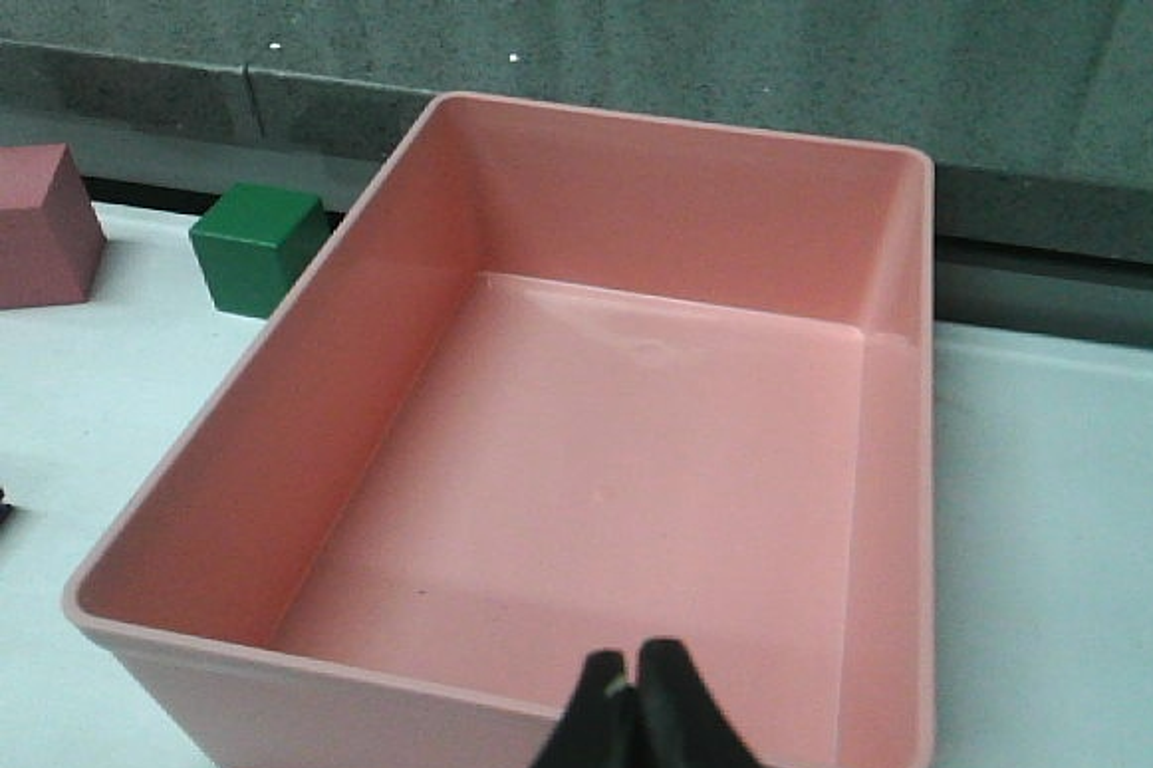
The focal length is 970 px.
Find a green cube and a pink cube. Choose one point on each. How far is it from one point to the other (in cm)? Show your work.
Green cube: pixel (262, 233), depth: about 48.4 cm
Pink cube: pixel (50, 233), depth: about 48.7 cm
Offset across the image: about 10.5 cm
Depth offset = 48.7 - 48.4 = 0.3 cm
Straight-line distance = sqrt(offset across the image^2 + depth offset^2) = sqrt(10.5^2 + 0.3^2) = 10.5 cm
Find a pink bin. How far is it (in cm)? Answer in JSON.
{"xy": [588, 391], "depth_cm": 48.2}
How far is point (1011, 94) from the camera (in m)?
0.517
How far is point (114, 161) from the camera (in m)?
0.571
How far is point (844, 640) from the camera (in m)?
0.385
